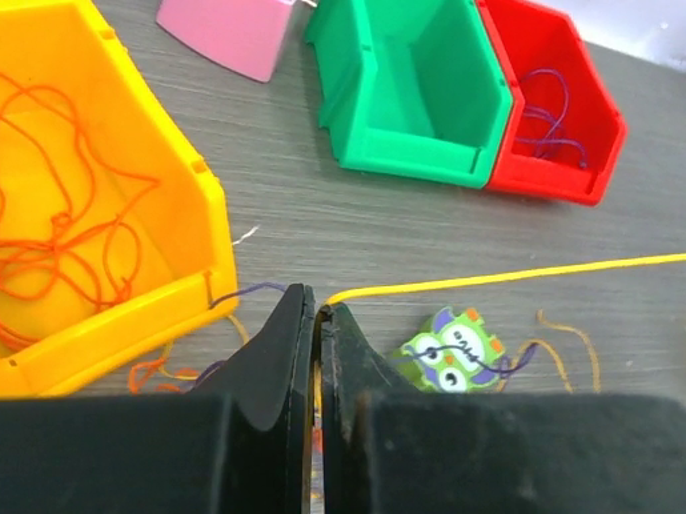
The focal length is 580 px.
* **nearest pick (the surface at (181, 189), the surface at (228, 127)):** surface at (181, 189)
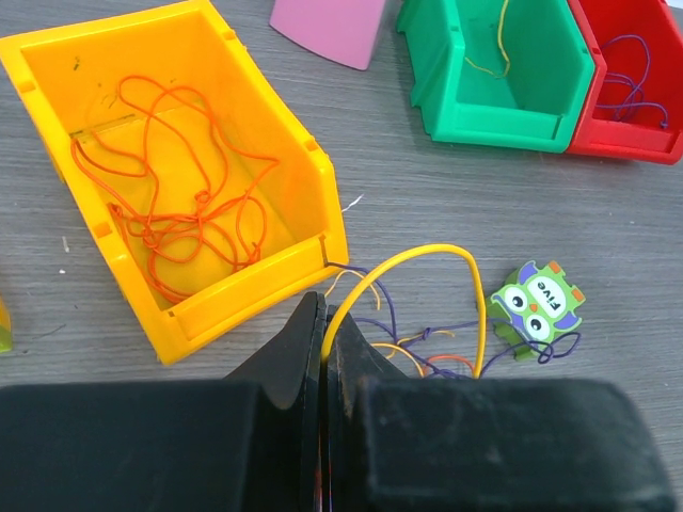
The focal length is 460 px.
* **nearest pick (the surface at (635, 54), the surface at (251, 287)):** surface at (251, 287)
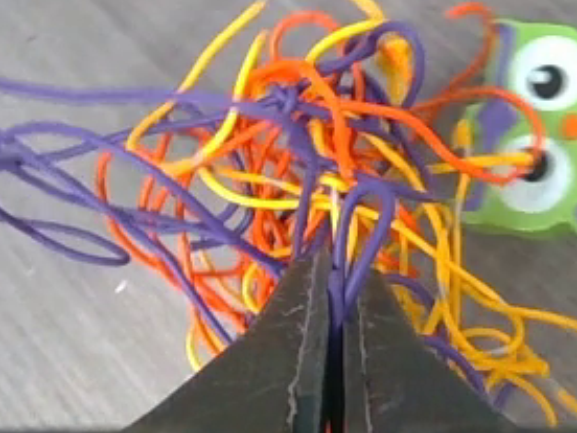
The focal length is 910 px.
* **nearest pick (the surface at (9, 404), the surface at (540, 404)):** surface at (540, 404)
